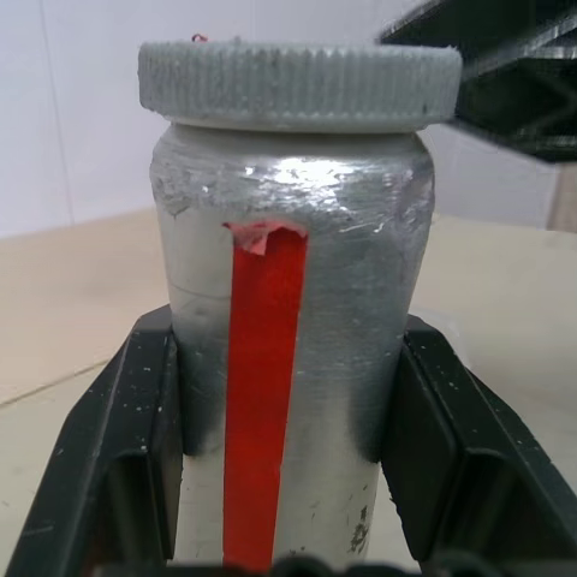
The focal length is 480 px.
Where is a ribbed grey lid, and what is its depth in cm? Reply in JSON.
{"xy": [299, 84], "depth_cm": 5.5}
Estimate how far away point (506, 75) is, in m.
0.07
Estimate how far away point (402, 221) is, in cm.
6.3
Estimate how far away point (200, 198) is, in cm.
6.3
